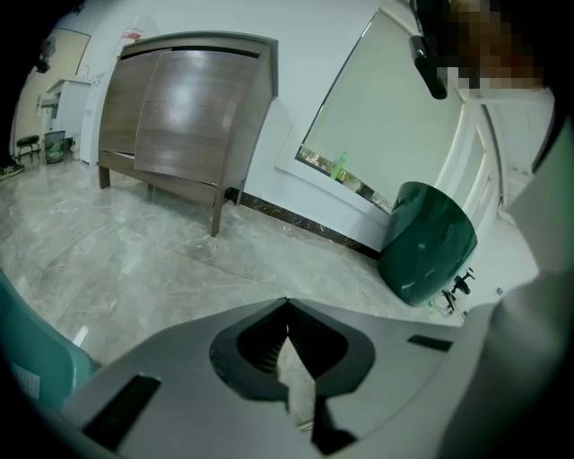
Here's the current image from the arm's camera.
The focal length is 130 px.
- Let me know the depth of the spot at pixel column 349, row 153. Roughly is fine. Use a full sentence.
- The spot at pixel column 349, row 153 sits 0.96m from the camera.
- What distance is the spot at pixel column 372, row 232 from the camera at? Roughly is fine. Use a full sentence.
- Measured from the camera, the spot at pixel column 372, row 232 is 1.11m away.
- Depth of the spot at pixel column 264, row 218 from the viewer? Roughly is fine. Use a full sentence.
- As far as I can tell, the spot at pixel column 264, row 218 is 0.93m from the camera.
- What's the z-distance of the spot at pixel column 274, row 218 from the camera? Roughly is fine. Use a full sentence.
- From the lens, the spot at pixel column 274, row 218 is about 1.02m away.
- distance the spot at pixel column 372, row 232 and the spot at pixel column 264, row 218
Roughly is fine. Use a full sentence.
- The real-world distance between the spot at pixel column 372, row 232 and the spot at pixel column 264, row 218 is approximately 0.96m.
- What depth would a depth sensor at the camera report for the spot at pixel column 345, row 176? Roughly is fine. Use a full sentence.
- Measured from the camera, the spot at pixel column 345, row 176 is 1.06m away.
